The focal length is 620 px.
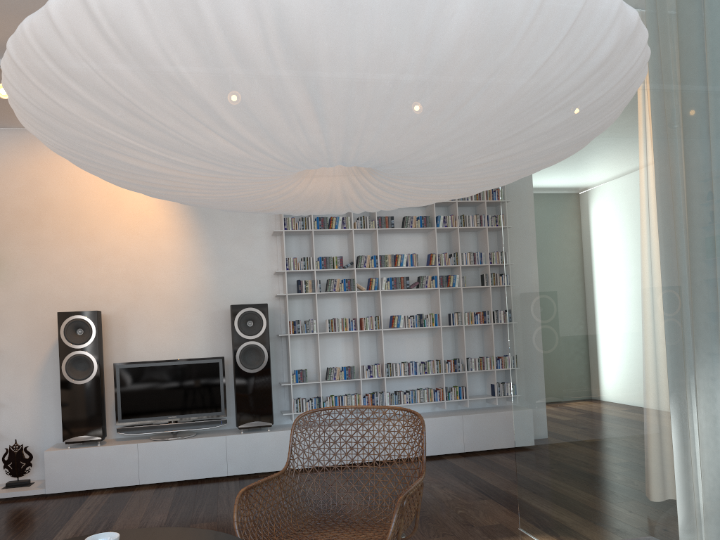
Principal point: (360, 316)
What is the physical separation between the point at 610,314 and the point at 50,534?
3.24 m

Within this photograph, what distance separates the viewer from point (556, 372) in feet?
9.22

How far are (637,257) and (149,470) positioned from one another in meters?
3.76

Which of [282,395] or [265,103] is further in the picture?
[282,395]

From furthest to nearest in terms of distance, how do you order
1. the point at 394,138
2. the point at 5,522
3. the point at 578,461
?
the point at 5,522 > the point at 578,461 > the point at 394,138

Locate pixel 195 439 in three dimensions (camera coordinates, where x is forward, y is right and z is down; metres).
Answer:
(4.70, -1.25, 0.93)

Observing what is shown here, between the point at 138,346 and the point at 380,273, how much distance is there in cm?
210

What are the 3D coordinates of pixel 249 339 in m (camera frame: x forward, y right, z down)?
(4.84, -0.86, 0.18)

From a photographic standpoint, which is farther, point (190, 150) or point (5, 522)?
point (5, 522)

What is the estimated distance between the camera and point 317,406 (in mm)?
5053

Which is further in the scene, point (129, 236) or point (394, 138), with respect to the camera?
point (129, 236)

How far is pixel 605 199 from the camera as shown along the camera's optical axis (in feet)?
7.86

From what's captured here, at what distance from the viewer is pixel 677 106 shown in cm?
200

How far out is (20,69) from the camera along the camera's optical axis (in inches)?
44.3

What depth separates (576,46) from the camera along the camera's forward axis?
3.52ft

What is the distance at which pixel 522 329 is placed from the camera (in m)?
3.11

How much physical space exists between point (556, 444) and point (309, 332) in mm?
2624

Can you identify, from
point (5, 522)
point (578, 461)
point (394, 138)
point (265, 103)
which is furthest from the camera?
point (5, 522)

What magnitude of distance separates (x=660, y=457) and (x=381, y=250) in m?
3.55

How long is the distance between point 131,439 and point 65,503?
687 millimetres

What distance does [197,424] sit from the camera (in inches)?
192

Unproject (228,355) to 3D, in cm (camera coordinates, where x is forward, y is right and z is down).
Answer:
(512, -108, 32)

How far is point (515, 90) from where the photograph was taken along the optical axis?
1.12 meters
